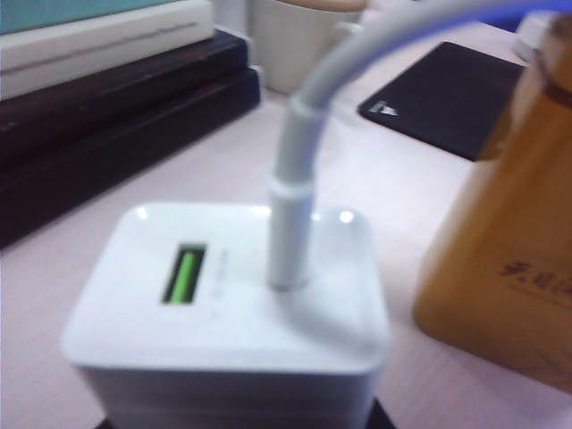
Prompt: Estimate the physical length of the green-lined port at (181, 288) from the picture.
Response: About 11 millimeters

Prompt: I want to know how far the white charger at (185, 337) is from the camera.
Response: About 65 millimeters

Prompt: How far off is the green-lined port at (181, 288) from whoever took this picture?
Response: About 71 millimeters

